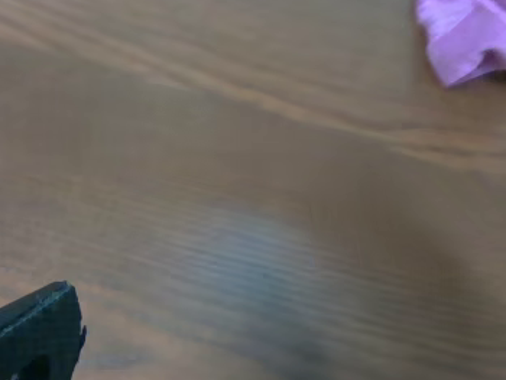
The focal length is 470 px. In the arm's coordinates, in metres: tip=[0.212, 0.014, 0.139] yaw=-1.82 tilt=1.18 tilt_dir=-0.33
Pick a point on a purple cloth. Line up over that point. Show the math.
Purple cloth: pixel (500, 28)
Where the gripper would land: below the picture
Offset right in the picture ≈ 0.170 m
Offset up in the picture ≈ 0.284 m
Picture right, in the arm's axes = (cos(yaw), sin(yaw)) = (cos(-1.82), sin(-1.82)) = (-0.247, -0.969)
Picture up, in the arm's axes = (-sin(yaw), cos(yaw)) = (0.969, -0.247)
Move = offset right · picture right + offset up · picture up = 0.170 · (-0.247, -0.969) + 0.284 · (0.969, -0.247) = (0.233, -0.235) m
New position = tip + move = (0.212, 0.014) + (0.233, -0.235) = (0.445, -0.221) m
Length of the move = √(0.233² + (-0.235)²) = 0.331 m
Lined up to begin with (within 0.02 m)? 0.331 ≥ 0.02, so no
